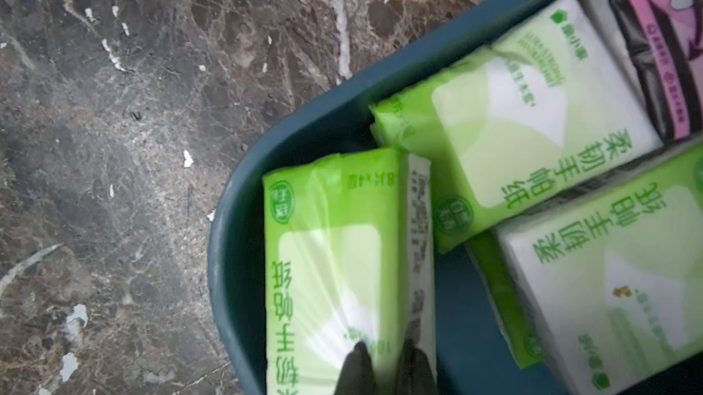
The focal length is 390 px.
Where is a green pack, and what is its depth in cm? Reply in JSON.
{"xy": [528, 118], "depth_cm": 11.6}
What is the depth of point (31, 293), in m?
0.190
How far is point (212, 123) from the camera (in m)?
0.184
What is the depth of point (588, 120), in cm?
11.5
